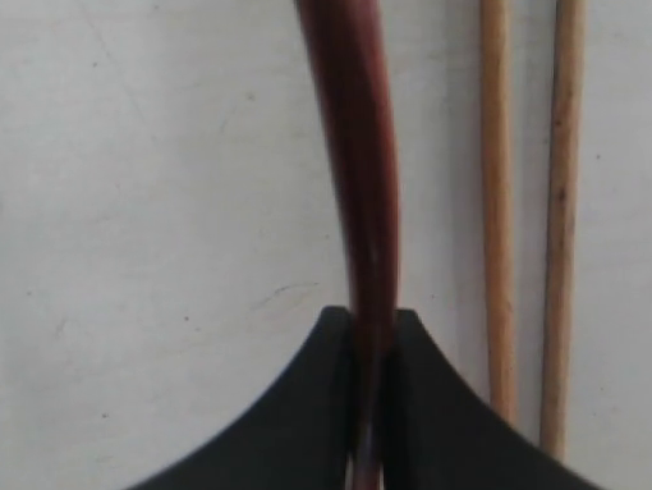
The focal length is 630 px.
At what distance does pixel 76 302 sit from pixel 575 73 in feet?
0.432

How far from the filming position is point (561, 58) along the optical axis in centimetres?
15.1

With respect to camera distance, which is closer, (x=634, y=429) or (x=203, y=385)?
(x=203, y=385)

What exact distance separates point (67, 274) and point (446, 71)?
0.327 feet

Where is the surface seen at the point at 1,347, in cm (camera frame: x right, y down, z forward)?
(-7.3, 2.3, 15.0)

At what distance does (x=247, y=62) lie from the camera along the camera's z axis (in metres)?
0.139

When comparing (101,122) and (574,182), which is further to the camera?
(574,182)

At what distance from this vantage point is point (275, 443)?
0.073m

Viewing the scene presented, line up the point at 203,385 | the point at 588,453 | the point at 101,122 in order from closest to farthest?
the point at 101,122 < the point at 203,385 < the point at 588,453

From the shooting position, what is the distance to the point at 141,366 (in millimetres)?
157

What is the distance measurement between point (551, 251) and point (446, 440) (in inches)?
4.14

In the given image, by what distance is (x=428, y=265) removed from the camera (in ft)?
0.531

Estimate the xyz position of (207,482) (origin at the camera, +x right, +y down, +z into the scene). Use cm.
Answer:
(-1.1, 2.3, 6.3)

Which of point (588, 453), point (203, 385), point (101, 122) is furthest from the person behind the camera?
point (588, 453)

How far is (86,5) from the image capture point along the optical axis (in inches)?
5.15

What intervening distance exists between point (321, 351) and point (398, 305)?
0.068m

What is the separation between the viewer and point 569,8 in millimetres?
147

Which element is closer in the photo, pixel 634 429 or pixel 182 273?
pixel 182 273

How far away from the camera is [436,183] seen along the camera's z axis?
0.156 meters

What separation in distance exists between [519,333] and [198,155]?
0.098 metres

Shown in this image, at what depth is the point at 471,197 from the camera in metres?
0.158

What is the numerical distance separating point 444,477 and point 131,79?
0.352ft

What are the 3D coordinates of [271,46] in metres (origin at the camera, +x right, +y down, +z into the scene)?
(-0.012, -0.044, 0.139)
